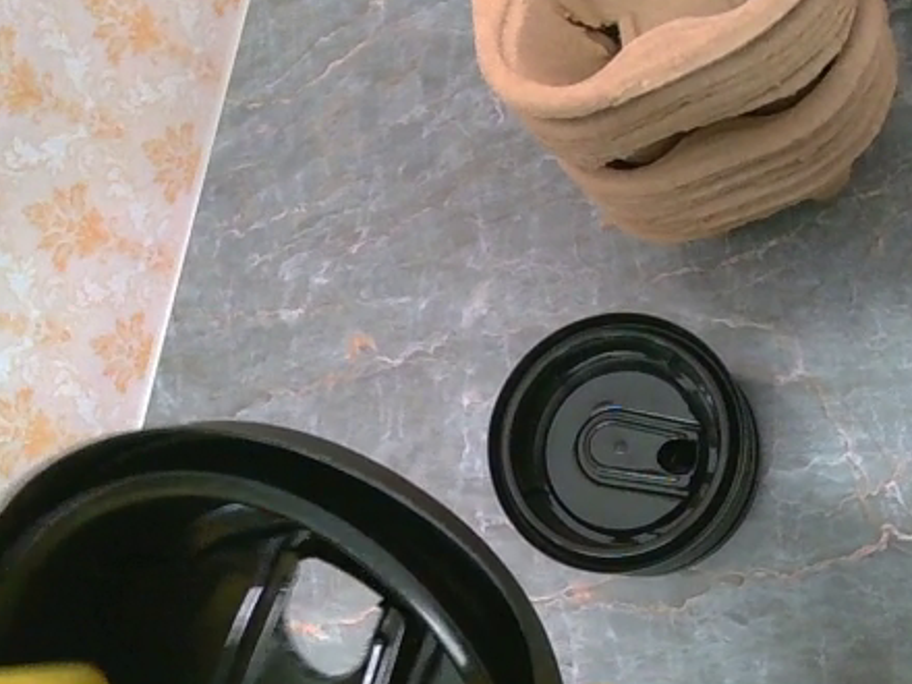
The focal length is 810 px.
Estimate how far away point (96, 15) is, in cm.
52.2
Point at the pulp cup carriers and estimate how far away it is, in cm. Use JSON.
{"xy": [685, 65], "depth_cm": 20.2}
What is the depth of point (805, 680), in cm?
28.7
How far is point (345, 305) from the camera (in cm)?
43.4
